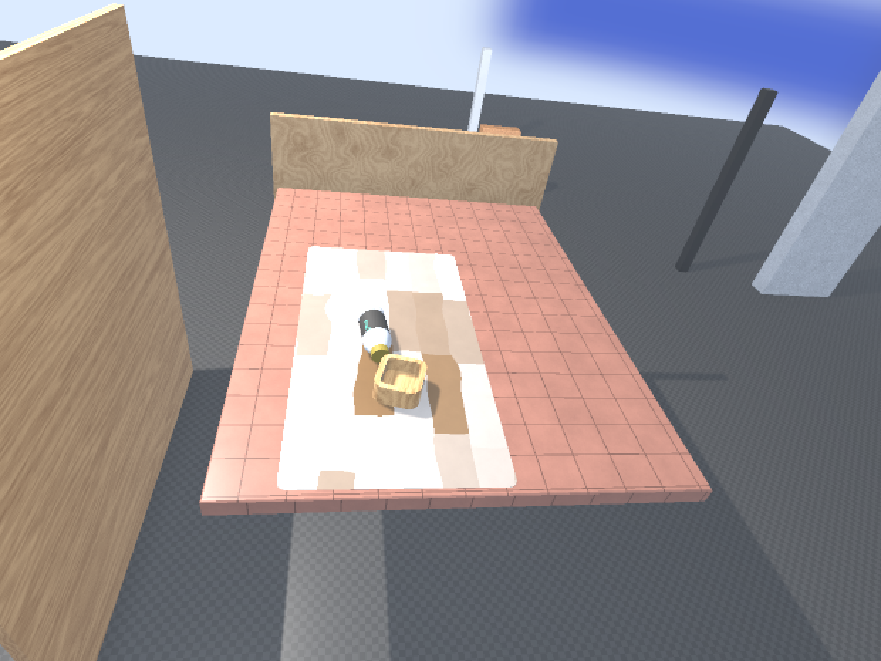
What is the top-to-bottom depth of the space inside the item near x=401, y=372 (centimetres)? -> Around 2.5 cm
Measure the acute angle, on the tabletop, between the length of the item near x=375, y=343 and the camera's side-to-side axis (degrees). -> Around 76 deg
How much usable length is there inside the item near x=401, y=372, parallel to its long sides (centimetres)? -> Around 6.0 cm
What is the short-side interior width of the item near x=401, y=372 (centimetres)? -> Around 5.4 cm
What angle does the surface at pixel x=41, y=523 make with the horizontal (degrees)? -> Around 90 deg
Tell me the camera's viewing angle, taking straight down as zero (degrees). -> Around 52 deg
